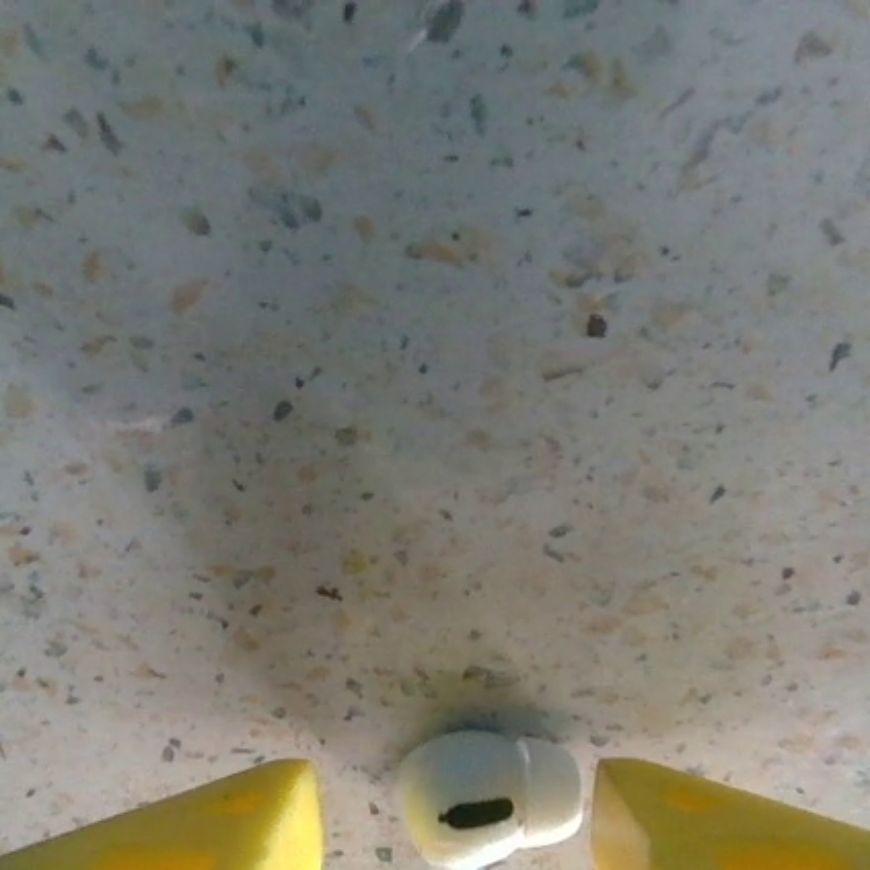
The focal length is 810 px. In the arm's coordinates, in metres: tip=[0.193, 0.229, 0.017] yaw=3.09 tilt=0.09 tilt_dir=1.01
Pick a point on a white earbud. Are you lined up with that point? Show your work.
White earbud: at (486, 796)
Spot straight below the gripper: (457, 800)
Error right in the image ≈ 0.003 m
Error up in the image ≈ 0.001 m
Image right, in the arm's axes = (cos(yaw), sin(yaw)) = (cos(3.09), sin(3.09)) = (-0.999, 0.052)
Image up, in the arm's axes = (-sin(yaw), cos(yaw)) = (-0.052, -0.999)
Move = error right × image right + error up × image up = 0.003 × (-0.999, 0.052) + 0.001 × (-0.052, -0.999) = (-0.003, -0.001) m
Target = tip + move = (0.193, 0.229) + (-0.003, -0.001) = (0.190, 0.228) m
Length of the move = √((-0.003)² + (-0.001)²) = 0.003 m
Lined up (within 0.02 m)? 0.003 < 0.02, so yes
